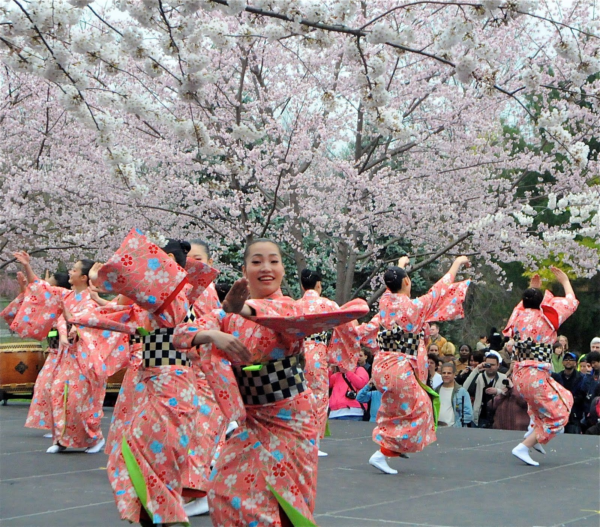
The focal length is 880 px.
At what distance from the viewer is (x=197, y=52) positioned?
5.27 metres

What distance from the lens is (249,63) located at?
46.0ft

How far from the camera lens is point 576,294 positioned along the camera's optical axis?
19750 mm

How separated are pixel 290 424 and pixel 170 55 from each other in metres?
2.42

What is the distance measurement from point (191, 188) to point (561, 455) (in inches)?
294

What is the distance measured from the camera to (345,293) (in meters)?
14.5

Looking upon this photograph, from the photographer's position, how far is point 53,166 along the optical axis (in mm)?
15211

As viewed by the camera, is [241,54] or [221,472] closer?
[221,472]

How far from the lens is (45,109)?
1470 cm

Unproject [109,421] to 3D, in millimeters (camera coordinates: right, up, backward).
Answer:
(-2397, -1988, -11031)

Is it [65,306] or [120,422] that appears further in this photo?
[65,306]

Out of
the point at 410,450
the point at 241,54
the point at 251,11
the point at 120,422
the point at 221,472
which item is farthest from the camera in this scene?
the point at 241,54

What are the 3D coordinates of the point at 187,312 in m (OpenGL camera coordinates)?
(-0.65, -0.28, -5.04)

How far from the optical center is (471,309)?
2523 cm

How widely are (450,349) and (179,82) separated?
816cm

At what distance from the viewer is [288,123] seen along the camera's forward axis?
1403 cm

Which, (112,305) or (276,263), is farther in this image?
(112,305)

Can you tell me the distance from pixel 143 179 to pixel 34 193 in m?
2.71

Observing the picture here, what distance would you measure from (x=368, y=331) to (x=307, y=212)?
6.25m

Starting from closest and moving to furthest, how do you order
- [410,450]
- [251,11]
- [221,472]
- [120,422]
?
[221,472], [251,11], [120,422], [410,450]

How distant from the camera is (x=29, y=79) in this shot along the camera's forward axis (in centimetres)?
1404

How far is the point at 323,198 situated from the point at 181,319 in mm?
9265

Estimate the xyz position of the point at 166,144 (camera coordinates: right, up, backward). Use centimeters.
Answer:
(-208, 185, -1365)
